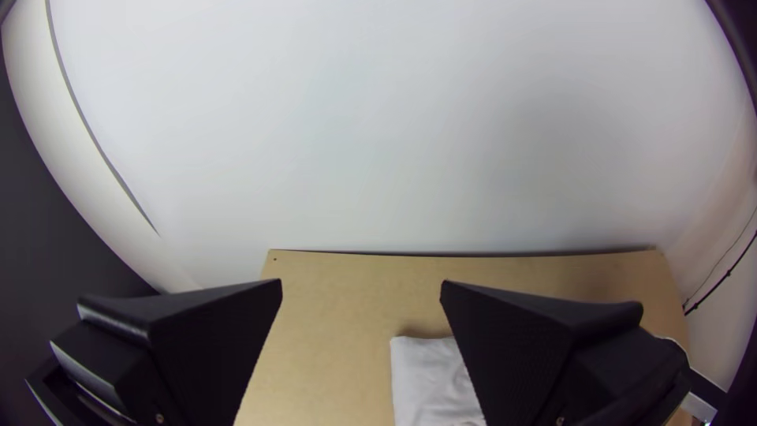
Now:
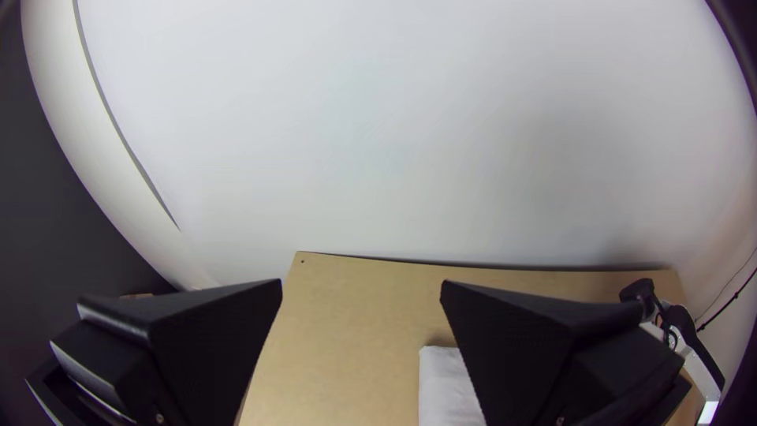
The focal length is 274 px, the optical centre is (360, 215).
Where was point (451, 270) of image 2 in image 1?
[422, 260]
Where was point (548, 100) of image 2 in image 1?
[503, 83]
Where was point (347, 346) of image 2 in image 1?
[320, 340]
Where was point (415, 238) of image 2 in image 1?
[383, 230]
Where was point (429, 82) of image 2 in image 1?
[377, 73]
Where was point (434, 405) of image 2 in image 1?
[409, 397]
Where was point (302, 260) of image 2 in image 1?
[274, 258]
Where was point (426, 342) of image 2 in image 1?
[397, 333]
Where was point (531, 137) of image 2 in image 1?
[489, 122]
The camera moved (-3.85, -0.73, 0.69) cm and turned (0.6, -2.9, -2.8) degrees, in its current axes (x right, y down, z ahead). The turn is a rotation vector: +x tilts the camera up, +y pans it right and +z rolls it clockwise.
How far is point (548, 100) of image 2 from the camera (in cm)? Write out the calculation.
Match in image 1: (503, 83)
Lens distortion: too large to triangulate
Depth by eye: about 26.9 cm
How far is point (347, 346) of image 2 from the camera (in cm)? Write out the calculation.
Match in image 1: (320, 340)
Lens distortion: too large to triangulate
Depth by eye: about 46.4 cm
